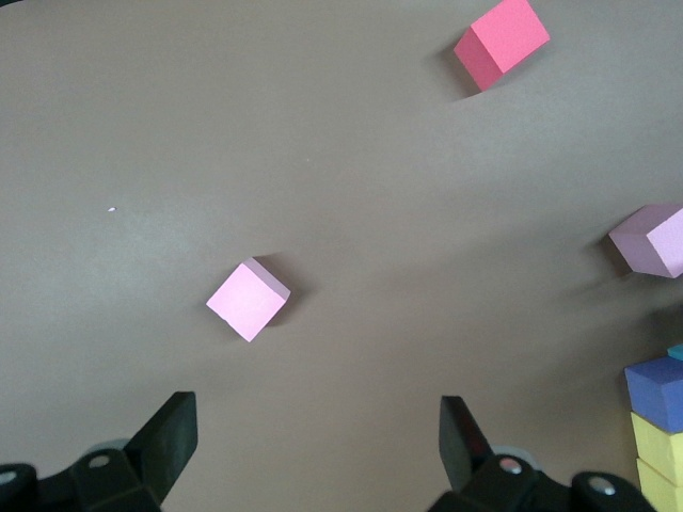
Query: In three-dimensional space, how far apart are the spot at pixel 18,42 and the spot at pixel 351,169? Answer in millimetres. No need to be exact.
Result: About 397 millimeters
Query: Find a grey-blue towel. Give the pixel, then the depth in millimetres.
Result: I'd need a view that shows the grey-blue towel, and this one doesn't.
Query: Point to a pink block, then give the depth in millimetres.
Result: 249,299, 435 millimeters
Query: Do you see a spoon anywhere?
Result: Nope
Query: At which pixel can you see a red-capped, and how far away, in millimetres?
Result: There isn't a red-capped in this view.
